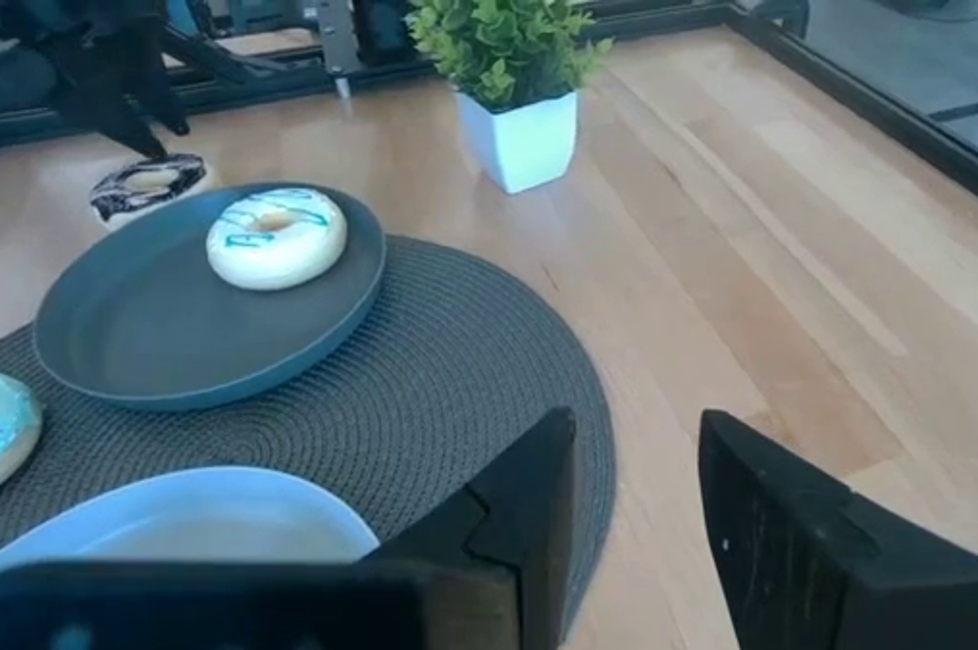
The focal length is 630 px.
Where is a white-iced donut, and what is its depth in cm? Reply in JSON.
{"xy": [278, 237], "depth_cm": 37.8}
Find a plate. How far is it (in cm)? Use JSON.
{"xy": [162, 339], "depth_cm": 36.9}
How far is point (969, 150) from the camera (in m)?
0.478
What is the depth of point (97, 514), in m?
0.267
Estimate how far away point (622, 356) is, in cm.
35.3
